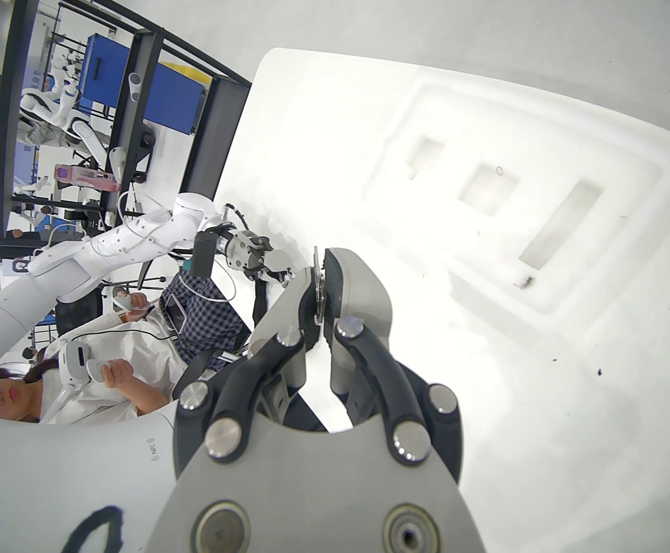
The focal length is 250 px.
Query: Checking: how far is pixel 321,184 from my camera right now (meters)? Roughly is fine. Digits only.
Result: 0.47
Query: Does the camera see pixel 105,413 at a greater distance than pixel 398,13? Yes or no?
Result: no
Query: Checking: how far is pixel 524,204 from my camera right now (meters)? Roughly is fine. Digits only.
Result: 0.26
